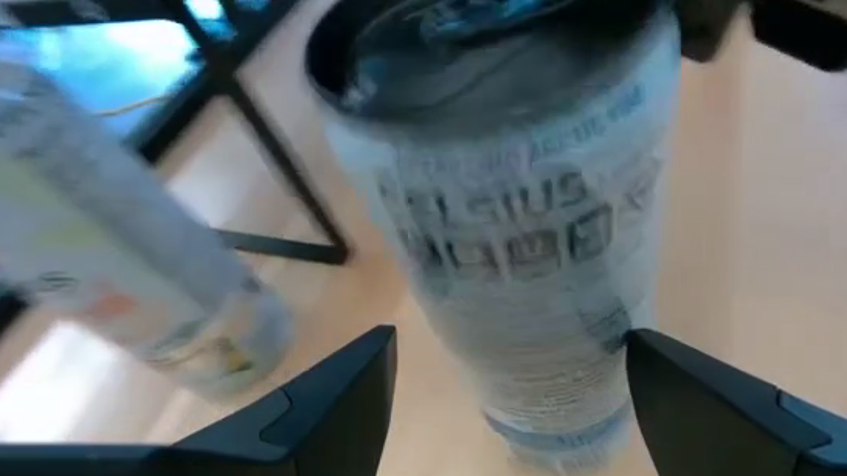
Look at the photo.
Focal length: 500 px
- Which word, left or right, makes 'the black metal bar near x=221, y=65 is not to the ___ of the gripper' false from the camera's view?
- left
- Suppose the black metal bar is slid to the left in the camera's view while the gripper stays still. Relative to the gripper, is the black metal bar moving away from it or toward it?
- away from it
